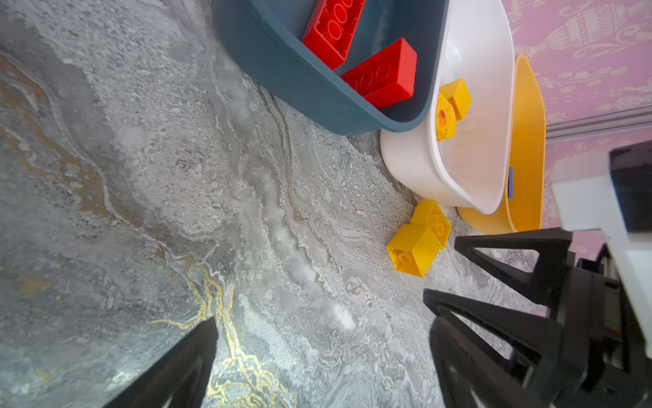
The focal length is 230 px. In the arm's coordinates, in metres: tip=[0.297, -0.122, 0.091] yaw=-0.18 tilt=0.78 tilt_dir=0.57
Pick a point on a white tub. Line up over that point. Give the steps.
White tub: pixel (474, 174)
Spot straight below the gripper: (252, 282)
Offset right in the image ≈ 0.268 m
Offset up in the image ≈ 0.087 m
Image right, in the arm's axes = (cos(yaw), sin(yaw)) = (cos(-0.18), sin(-0.18)) = (0.984, -0.179)
Image up, in the arm's axes = (-sin(yaw), cos(yaw)) = (0.179, 0.984)
Move = offset right × image right + offset up × image up = 0.268 × (0.984, -0.179) + 0.087 × (0.179, 0.984) = (0.279, 0.038) m
Target = tip + move = (0.297, -0.122) + (0.279, 0.038) = (0.576, -0.084) m
Distance to move = √(0.279² + 0.038²) = 0.282 m
Lined up before the move (within 0.02 m)? 0.282 ≥ 0.02, so no
